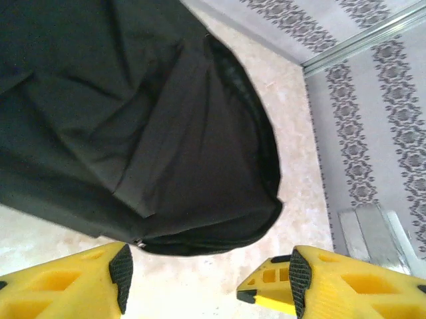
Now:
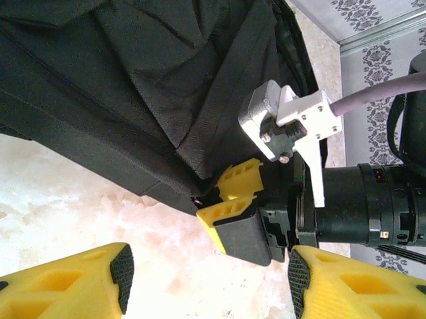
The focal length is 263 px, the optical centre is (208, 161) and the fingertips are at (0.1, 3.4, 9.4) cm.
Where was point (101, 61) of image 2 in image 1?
[30, 126]
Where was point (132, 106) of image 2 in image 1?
[65, 160]
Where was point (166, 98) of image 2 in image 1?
[98, 149]
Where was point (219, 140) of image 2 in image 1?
[157, 179]
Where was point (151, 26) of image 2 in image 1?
[75, 89]
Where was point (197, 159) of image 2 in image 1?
[136, 199]
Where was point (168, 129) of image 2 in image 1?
[102, 176]
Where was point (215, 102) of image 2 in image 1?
[149, 144]
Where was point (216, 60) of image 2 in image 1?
[149, 107]
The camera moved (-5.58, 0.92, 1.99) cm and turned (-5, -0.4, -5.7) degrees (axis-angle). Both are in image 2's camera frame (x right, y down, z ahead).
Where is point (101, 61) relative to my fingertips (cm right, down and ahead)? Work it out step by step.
In image 1: (30, 126)
Lens distortion: small
Corrected for the turn = (30, 126) rotated by (5, 0.4, 5.7) degrees = (35, 85)
Parallax in x = 35 − 101 = -66 px
Pixels from centre = 35 − 208 = -173 px
Depth = (focal length × move right − pixels from centre × move ahead) / parallax = (263 × (-5.58) − (-173) × 1.99) / (-66) = (-1467.54 − (-344.27)) / (-66) = -1123.27 / (-66) = 17.0 cm
Right of the camera = (x − centre x) × depth / focal length = (101 − 208) × 17.0 / 263 = -6.9 cm
Down from the camera = (y − centre y) × depth / focal length = (61 − 161) × 17.0 / 263 = -6.5 cm
From the fingertips = (right, down, depth) − fingertips = (-6.9, -6.5, 17.0) − (0.1, 3.4, 9.4) = (-7.0, -9.9, 7.6) cm
Between the fingers? no
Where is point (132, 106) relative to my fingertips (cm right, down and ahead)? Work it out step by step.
In image 1: (65, 160)
Lens distortion: small
Corrected for the turn = (65, 160) rotated by (5, 0.4, 5.7) degrees = (68, 123)
Parallax in x = 68 − 132 = -64 px
Pixels from centre = 68 − 208 = -140 px
Depth = (focal length × move right − pixels from centre × move ahead) / parallax = (263 × (-5.58) − (-140) × 1.99) / (-64) = (-1467.54 − (-278.6)) / (-64) = -1188.94 / (-64) = 18.6 cm
Right of the camera = (x − centre x) × depth / focal length = (132 − 208) × 18.6 / 263 = -5.4 cm
Down from the camera = (y − centre y) × depth / focal length = (106 − 161) × 18.6 / 263 = -3.9 cm
From the fingertips = (right, down, depth) − fingertips = (-5.4, -3.9, 18.6) − (0.1, 3.4, 9.4) = (-5.5, -7.3, 9.2) cm
Between the fingers? no
